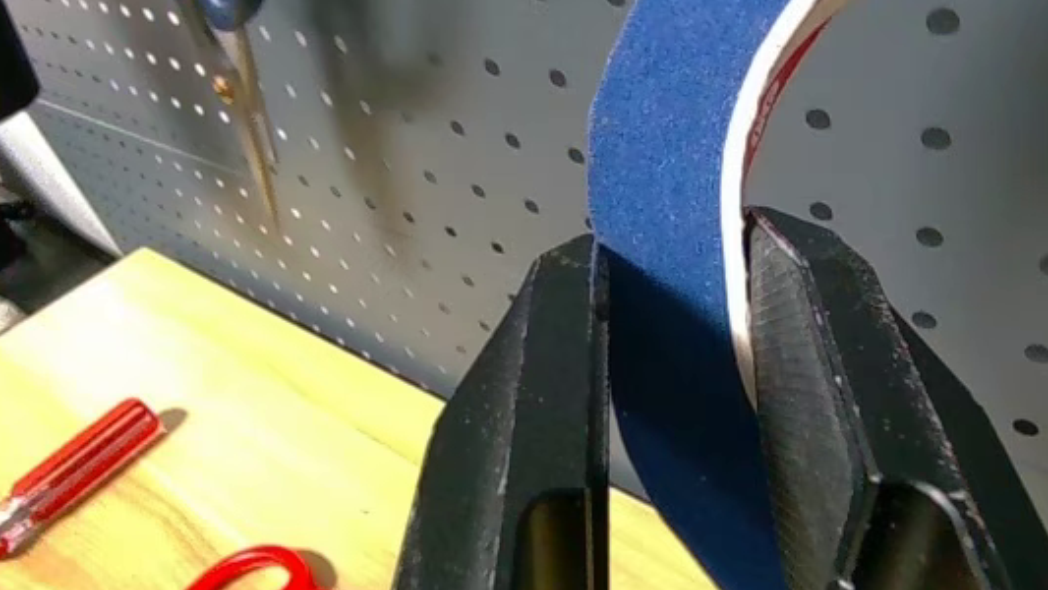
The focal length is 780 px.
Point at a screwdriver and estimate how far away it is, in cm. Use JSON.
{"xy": [111, 441], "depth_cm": 38.0}
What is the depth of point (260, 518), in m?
0.335
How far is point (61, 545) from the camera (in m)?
0.343
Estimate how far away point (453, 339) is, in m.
0.351
